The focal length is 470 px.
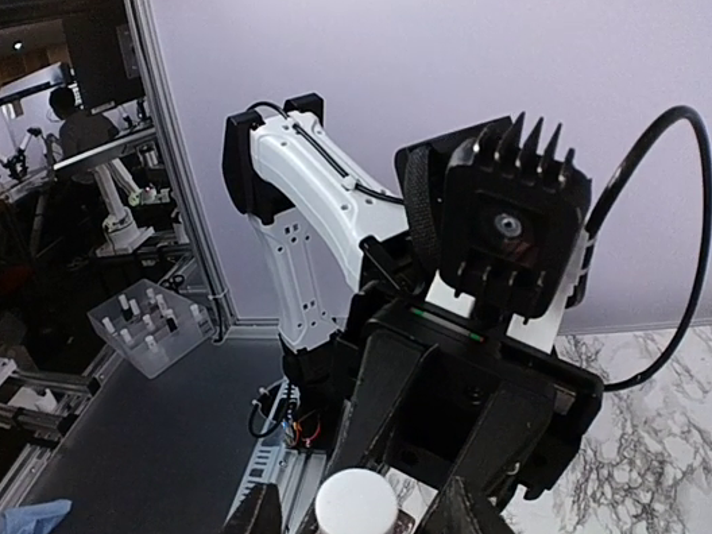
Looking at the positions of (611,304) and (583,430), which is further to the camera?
(611,304)

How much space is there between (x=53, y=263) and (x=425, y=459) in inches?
145.13

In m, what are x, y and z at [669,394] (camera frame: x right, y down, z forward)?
(0.469, 0.190, 0.569)

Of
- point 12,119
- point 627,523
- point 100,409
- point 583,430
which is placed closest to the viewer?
point 583,430

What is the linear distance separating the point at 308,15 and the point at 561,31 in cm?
36.9

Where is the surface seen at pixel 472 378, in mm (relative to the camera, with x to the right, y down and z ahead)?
(40, 38, 154)

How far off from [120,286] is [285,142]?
120.3 centimetres

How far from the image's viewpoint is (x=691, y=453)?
0.474 metres

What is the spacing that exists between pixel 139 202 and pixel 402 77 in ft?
3.070

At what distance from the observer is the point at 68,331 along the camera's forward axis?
249.2 centimetres

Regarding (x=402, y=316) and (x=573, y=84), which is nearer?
(x=402, y=316)

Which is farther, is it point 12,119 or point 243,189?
point 12,119

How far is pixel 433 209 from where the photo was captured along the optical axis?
23.0cm

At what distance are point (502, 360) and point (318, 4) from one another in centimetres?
61.7

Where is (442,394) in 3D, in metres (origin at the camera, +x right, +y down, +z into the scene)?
(0.031, 0.046, 0.161)

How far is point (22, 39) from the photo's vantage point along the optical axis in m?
2.955

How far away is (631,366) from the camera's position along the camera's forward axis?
2.099ft

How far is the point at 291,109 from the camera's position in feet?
1.571

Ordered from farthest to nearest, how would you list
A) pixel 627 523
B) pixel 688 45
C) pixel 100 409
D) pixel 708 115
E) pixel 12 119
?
pixel 12 119 > pixel 100 409 > pixel 708 115 > pixel 688 45 > pixel 627 523

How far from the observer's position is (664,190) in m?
0.647

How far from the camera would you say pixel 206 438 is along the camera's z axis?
653 mm

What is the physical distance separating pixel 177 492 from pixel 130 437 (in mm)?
160

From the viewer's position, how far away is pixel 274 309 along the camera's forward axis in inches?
35.35
